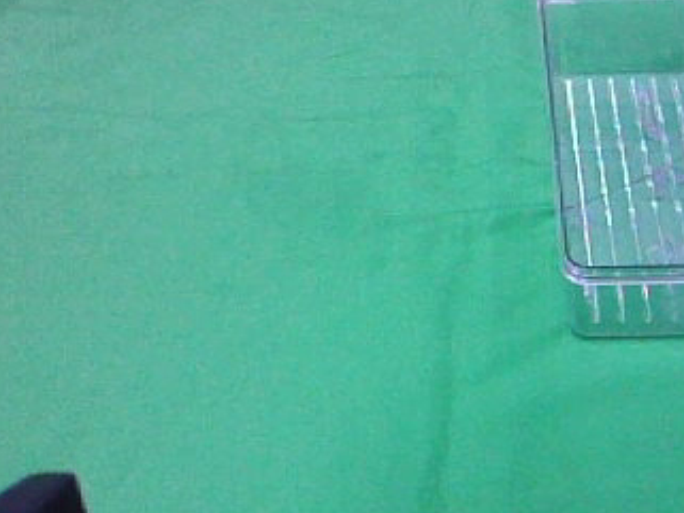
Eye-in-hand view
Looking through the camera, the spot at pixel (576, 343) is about 432 mm away.
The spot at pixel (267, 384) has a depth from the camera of 436 mm.
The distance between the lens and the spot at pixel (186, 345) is 454 mm.
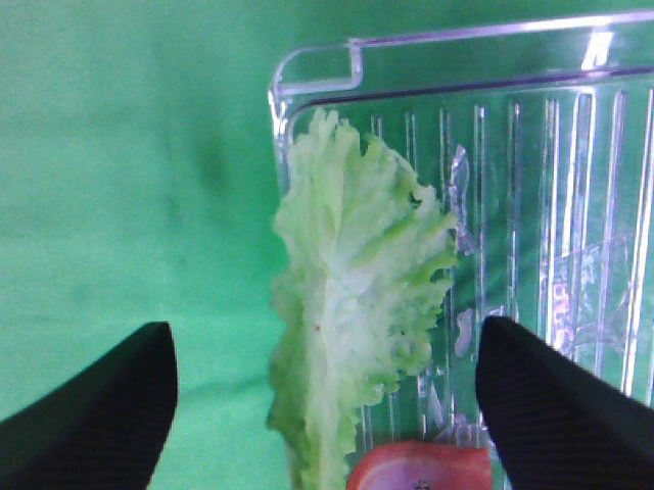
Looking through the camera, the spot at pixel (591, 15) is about 155 mm away.
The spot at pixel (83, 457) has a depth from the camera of 77 mm.
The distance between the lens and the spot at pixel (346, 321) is 170 mm.
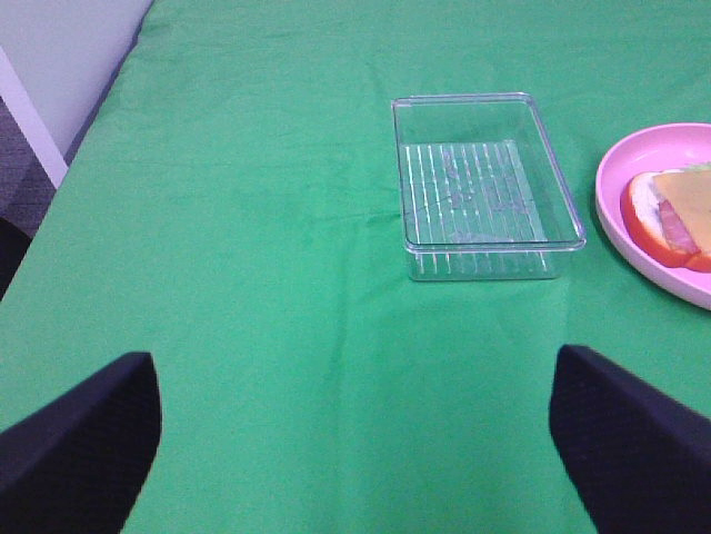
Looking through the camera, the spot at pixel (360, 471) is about 348 mm away.
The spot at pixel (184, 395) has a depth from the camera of 383 mm.
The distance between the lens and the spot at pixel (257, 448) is 358 mm.
